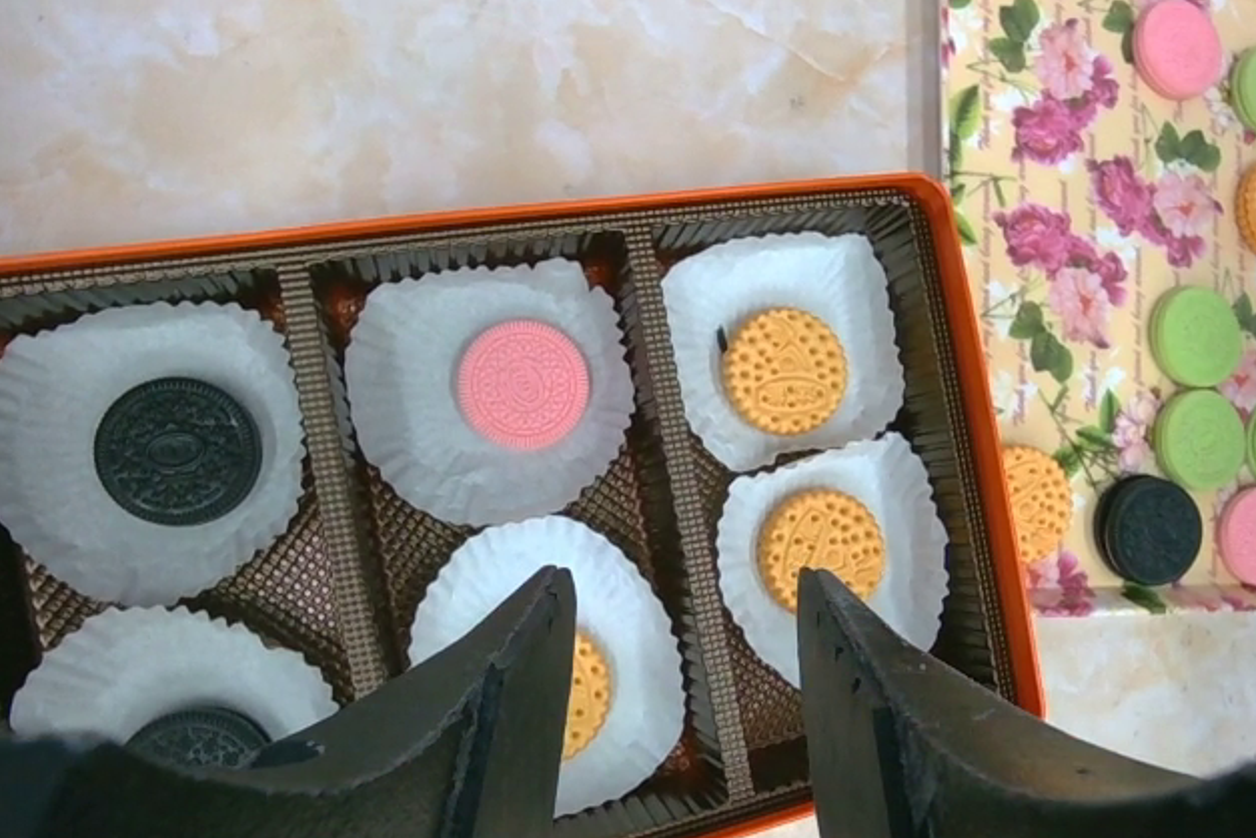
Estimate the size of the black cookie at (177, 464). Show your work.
Actual size ≈ 4.4 cm
Edge pixels: (177, 379), (177, 526)
Apparent size = 526 − 379 = 147 px
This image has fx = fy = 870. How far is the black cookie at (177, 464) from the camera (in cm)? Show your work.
Depth = focal length × actual size ÷ apparent size = 870 × 4.4 ÷ 147 = 26.0 cm
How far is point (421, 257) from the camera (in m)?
0.266
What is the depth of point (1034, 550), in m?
0.346
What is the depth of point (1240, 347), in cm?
38.3
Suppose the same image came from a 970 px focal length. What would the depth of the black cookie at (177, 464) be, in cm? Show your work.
Depth = focal length × actual size ÷ apparent size = 970 × 4.4 ÷ 147 = 29.0 cm
